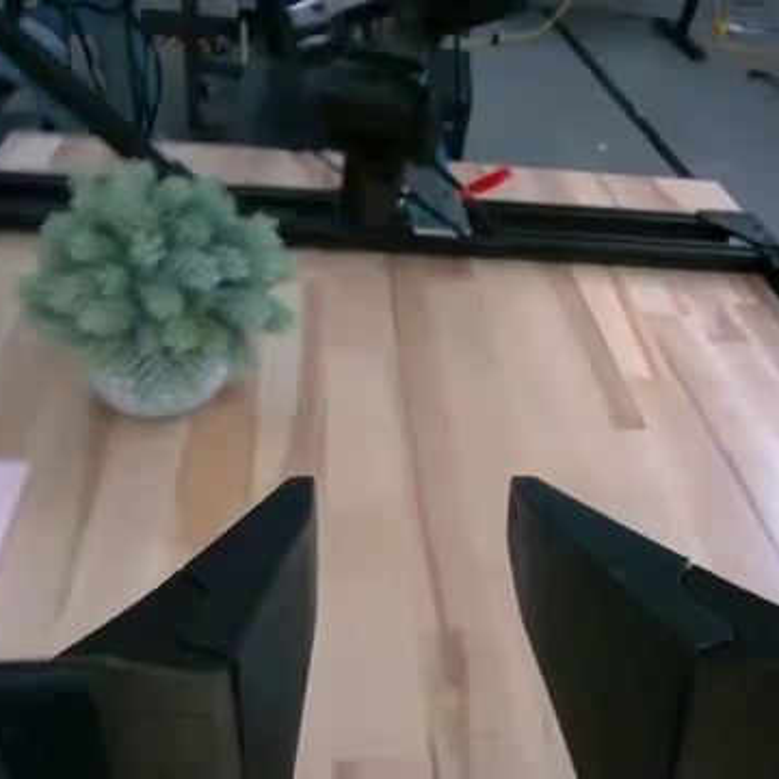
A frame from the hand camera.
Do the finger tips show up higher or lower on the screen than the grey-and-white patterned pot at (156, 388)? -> Lower.
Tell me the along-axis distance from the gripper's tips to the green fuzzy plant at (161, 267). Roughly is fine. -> Approximately 27 centimeters.
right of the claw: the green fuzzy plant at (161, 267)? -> No.
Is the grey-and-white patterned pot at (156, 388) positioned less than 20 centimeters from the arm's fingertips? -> No.
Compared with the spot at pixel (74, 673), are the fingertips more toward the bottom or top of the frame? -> Top.
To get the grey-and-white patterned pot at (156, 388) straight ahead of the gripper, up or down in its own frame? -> Down.
